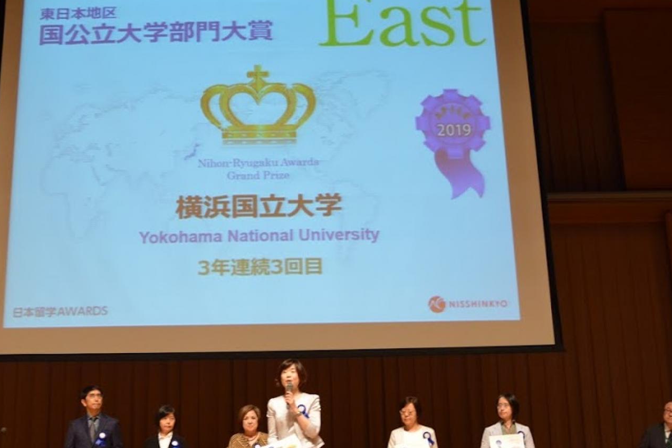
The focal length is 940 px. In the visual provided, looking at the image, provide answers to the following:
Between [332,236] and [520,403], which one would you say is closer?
[332,236]

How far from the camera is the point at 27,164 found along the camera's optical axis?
6560mm

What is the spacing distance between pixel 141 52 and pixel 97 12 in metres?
0.50

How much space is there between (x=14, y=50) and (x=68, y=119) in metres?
0.73

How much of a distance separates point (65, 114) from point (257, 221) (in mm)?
1643

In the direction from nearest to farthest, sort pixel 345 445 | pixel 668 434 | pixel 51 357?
pixel 51 357, pixel 668 434, pixel 345 445

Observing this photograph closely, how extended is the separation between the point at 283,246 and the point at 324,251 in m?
0.28

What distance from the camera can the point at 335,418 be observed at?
346 inches

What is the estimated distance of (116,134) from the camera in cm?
665

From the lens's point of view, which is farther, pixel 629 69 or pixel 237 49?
pixel 629 69

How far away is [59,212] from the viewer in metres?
6.44

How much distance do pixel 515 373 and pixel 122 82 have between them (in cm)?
469

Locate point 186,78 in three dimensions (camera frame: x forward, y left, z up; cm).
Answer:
(680, 109, 106)

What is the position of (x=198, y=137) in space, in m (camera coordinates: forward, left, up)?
(6.64, 0.99, 0.61)

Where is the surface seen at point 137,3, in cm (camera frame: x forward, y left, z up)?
(702, 150, 166)

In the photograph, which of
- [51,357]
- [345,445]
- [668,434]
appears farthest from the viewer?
[345,445]

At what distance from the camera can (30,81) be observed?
6.76 meters

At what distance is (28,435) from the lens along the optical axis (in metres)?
8.60

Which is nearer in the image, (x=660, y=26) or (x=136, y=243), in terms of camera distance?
(x=136, y=243)

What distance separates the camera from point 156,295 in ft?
20.5

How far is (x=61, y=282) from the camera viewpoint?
20.6ft

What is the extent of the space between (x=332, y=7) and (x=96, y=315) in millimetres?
2900

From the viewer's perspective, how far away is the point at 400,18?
23.2 ft
